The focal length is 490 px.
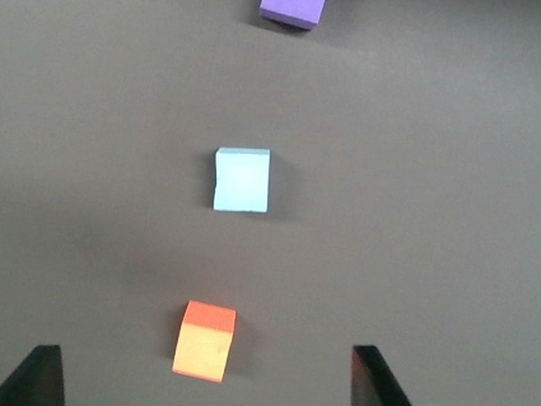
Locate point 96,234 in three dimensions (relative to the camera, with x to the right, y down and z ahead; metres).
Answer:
(-0.218, 0.040, 0.602)

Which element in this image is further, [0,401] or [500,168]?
[500,168]

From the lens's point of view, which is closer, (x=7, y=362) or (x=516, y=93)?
(x=516, y=93)

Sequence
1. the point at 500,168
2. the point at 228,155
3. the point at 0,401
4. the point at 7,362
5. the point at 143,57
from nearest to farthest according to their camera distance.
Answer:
the point at 0,401, the point at 228,155, the point at 143,57, the point at 500,168, the point at 7,362

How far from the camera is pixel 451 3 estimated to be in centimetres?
55.5

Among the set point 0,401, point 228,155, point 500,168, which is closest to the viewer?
point 0,401

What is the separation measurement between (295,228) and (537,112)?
307mm

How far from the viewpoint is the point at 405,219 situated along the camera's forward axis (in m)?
0.606

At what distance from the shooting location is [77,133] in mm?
574

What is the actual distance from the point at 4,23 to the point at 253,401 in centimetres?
56.3

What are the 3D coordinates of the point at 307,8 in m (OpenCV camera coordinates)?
(0.037, -0.197, 0.495)

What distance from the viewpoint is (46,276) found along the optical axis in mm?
612

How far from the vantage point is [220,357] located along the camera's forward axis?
57.6 cm

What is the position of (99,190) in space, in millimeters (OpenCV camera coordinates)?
(-210, -16, 589)

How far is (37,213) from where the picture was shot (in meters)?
0.594

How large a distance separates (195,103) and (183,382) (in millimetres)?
362

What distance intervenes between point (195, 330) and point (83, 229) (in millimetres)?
188

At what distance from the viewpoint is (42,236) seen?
0.600 metres

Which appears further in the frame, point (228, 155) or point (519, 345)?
point (519, 345)

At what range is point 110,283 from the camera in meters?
0.615

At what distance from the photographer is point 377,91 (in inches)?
22.57

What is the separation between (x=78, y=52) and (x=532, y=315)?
63.6cm

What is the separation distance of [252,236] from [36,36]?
34.9 centimetres
